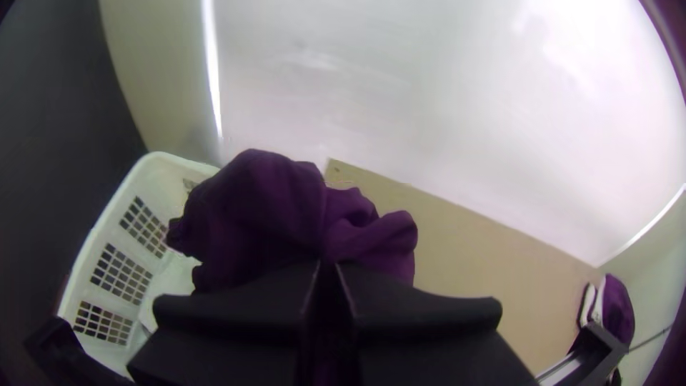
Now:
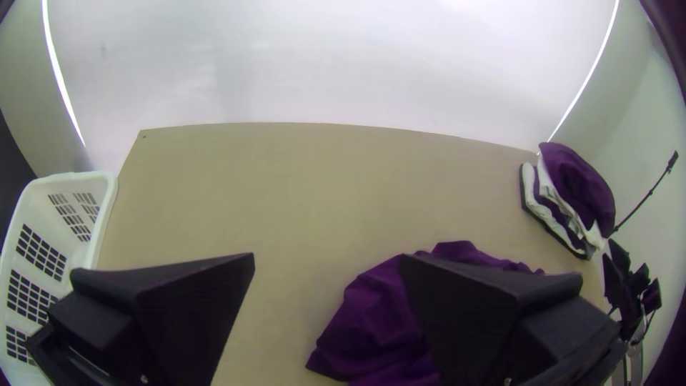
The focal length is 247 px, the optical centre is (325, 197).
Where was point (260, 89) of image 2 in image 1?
[442, 160]
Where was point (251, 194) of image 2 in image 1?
[440, 274]
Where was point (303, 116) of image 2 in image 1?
[460, 192]
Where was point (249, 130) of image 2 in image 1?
[437, 206]
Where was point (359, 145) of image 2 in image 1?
[505, 246]
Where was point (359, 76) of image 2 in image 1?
[517, 179]
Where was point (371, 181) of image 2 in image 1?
[507, 282]
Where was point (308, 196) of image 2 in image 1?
[473, 285]
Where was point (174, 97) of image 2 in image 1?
[360, 131]
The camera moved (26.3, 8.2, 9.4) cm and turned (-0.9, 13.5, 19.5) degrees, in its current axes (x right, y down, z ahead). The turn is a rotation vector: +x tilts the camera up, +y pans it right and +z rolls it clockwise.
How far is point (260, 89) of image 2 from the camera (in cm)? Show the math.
Match in image 1: (442, 160)
Lens distortion: too large to triangulate
Depth ≈ 53.1 cm
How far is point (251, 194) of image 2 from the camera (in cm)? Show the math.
Match in image 1: (440, 274)
Lens distortion: too large to triangulate
Depth ≈ 36.6 cm
